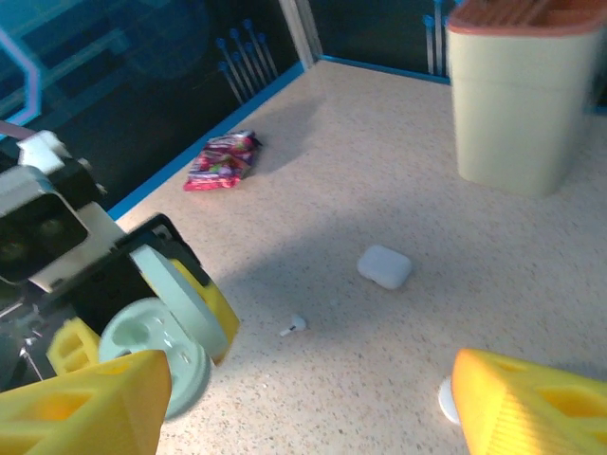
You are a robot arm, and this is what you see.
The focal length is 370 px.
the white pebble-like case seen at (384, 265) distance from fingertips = 0.344 m
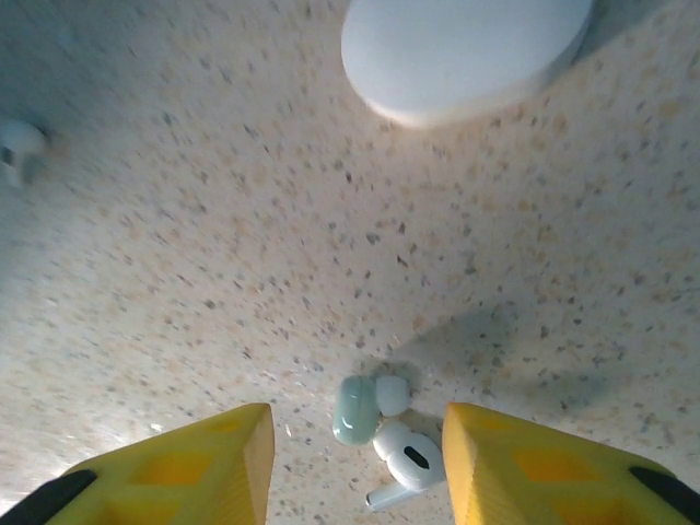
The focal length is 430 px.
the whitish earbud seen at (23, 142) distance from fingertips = 0.195 m
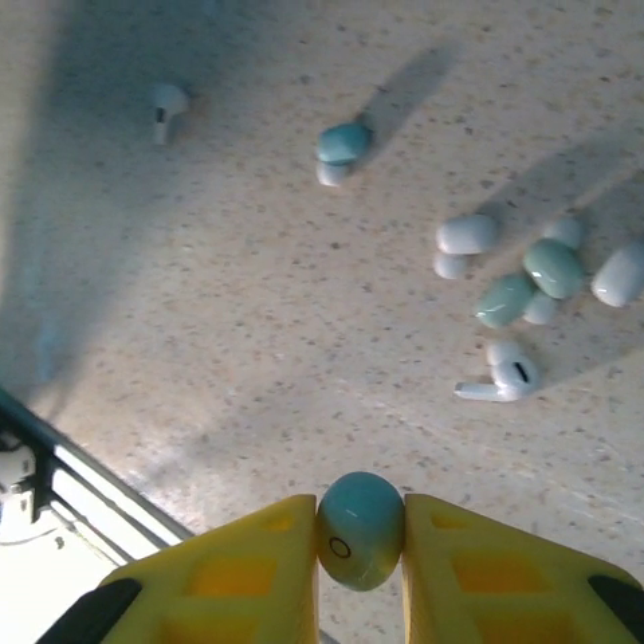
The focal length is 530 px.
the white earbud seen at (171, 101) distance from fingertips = 0.241 m
